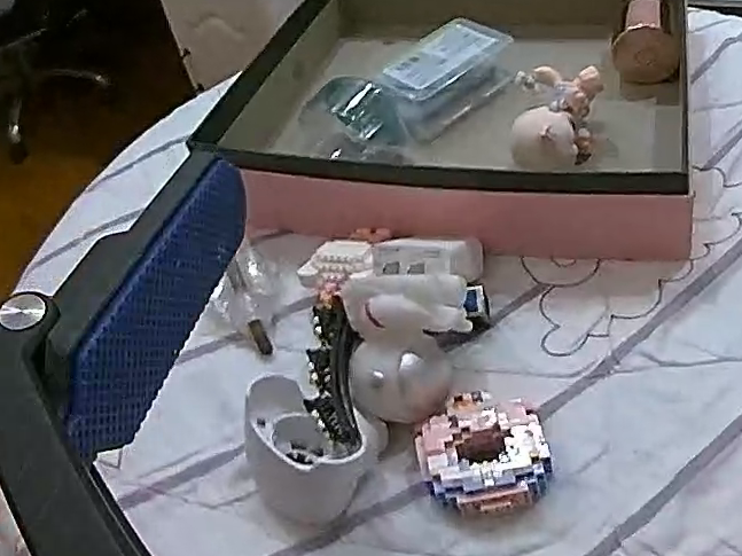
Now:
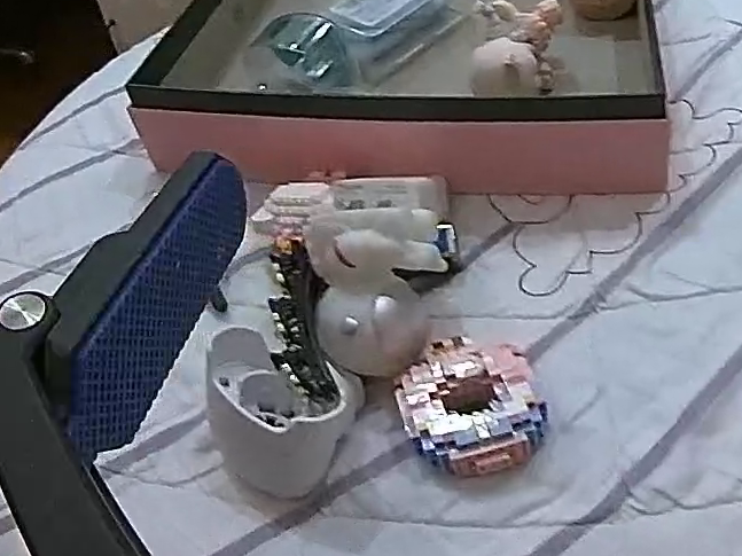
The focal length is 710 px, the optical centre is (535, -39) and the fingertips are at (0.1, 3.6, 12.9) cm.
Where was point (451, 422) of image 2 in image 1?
[461, 469]
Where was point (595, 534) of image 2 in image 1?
out of view
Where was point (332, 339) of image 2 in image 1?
[360, 389]
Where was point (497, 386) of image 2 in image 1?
[507, 440]
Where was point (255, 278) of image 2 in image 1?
[298, 326]
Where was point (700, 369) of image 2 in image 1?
[700, 434]
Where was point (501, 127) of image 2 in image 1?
[535, 197]
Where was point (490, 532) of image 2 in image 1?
out of view
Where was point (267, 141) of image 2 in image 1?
[316, 201]
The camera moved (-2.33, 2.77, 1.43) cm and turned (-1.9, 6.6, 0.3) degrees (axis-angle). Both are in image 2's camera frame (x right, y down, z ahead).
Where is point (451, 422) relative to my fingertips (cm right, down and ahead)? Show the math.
Match in image 1: (461, 469)
Lens distortion: large, but it mostly cancels out here
With the camera's turn undone = (461, 469) rotated by (1.9, -6.6, -0.3) degrees = (382, 444)
Disparity in x = 382 − 451 = -69 px
Pixels from centre = 382 − 535 = -153 px
Depth = (focal length × move right − pixels from centre × move ahead) / disparity = (710 × (-2.33) − (-153) × 1.43) / (-69) = (-1654.3 − (-218.79)) / (-69) = -1435.51 / (-69) = 20.8 cm
Right of the camera ≈ -2.9 cm
Down from the camera ≈ 16.1 cm
From the fingertips = (right, down, depth) − fingertips = (-2.9, 16.1, 20.8) − (0.1, 3.6, 12.9) = (-3.0, 12.5, 7.9) cm
Is that point where the fingertips would close? no
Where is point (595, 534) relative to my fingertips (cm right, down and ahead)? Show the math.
Match in image 1: out of view, so can't triangulate
Depth by eye ≈ 17.8 cm
Right of the camera ≈ 2.0 cm
Down from the camera ≈ 19.1 cm
From the fingertips = (right, down, depth) − fingertips = (2.0, 19.1, 17.8) − (0.1, 3.6, 12.9) = (1.9, 15.5, 4.9) cm
Is that point where the fingertips would close? no
